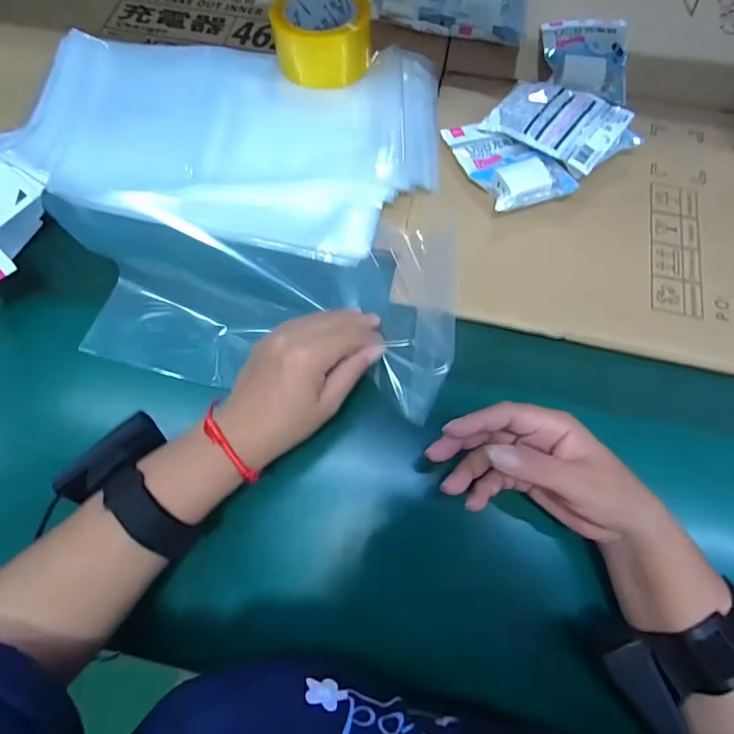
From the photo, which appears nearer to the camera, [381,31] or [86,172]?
[86,172]

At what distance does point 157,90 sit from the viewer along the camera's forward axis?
1.545 feet

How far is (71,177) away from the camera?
43.0 centimetres

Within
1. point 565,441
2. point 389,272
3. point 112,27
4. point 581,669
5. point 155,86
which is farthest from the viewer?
point 112,27

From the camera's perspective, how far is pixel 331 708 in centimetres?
23.6

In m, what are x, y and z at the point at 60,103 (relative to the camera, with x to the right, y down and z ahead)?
(-0.333, -0.289, 0.466)

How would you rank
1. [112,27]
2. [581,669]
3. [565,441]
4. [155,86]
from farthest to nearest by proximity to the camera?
[112,27] → [155,86] → [581,669] → [565,441]

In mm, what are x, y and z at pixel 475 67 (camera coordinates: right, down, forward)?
(132, -366, 506)

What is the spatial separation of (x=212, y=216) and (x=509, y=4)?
0.40 metres

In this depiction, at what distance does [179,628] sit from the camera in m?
0.34

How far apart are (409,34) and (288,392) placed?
491 millimetres

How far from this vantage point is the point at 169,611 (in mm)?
340

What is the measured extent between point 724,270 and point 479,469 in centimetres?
32.4

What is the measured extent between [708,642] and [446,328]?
25.9 centimetres

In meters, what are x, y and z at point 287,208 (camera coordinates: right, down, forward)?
(-0.080, -0.162, 0.436)

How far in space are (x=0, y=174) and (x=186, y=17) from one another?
0.984 feet

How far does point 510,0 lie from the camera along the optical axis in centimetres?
45.6

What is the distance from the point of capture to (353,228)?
42.8cm

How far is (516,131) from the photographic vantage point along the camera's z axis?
0.44 m

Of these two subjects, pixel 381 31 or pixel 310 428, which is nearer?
pixel 310 428

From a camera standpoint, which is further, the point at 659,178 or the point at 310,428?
the point at 659,178

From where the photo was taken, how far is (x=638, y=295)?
1.331 feet

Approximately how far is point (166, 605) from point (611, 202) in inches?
20.83
